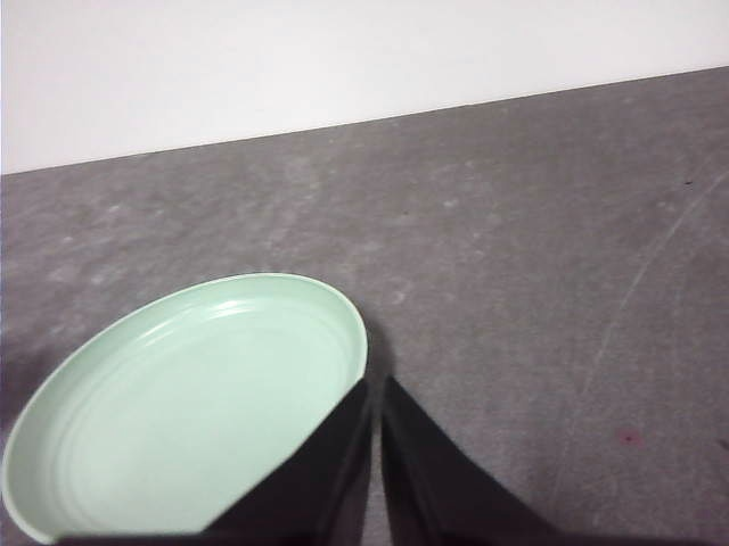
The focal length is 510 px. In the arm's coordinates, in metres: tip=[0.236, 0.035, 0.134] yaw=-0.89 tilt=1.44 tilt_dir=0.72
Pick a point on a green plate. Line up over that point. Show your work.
Green plate: pixel (188, 404)
Spot straight below the gripper: below the image
Error right in the image ≈ -0.141 m
Error up in the image ≈ 0.137 m
Image right, in the arm's axes = (cos(yaw), sin(yaw)) = (cos(-0.89), sin(-0.89)) = (0.629, -0.777)
Image up, in the arm's axes = (-sin(yaw), cos(yaw)) = (0.777, 0.629)
Move = error right · image right + error up · image up = -0.141 · (0.629, -0.777) + 0.137 · (0.777, 0.629) = (0.018, 0.196) m
Goal = tip + move = (0.236, 0.035) + (0.018, 0.196) = (0.254, 0.231) m
Distance to move = √(0.018² + 0.196²) = 0.197 m
Lined up to begin with (within 0.02 m)? 0.197 ≥ 0.02, so no
